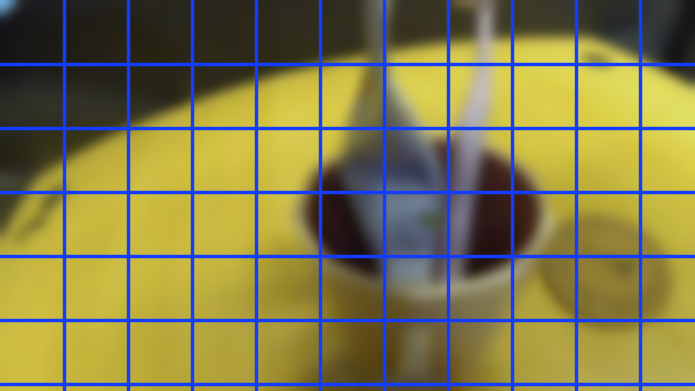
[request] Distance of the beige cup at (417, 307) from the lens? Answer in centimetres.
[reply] 8.4
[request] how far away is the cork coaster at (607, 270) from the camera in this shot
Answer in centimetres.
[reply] 16.1
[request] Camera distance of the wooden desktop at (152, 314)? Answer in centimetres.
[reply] 20.4
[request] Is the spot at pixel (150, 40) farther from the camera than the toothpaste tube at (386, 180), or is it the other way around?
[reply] spot at pixel (150, 40)
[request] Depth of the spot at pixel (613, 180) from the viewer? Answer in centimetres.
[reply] 21.6
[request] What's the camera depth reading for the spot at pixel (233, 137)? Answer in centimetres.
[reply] 35.6
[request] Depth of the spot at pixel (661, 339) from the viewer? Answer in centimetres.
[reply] 11.9
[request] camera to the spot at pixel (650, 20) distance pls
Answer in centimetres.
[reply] 44.3
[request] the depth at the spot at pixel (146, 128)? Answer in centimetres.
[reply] 43.9
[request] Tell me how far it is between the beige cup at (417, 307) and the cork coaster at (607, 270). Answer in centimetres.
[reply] 15.5
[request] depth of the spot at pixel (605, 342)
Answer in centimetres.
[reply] 13.0
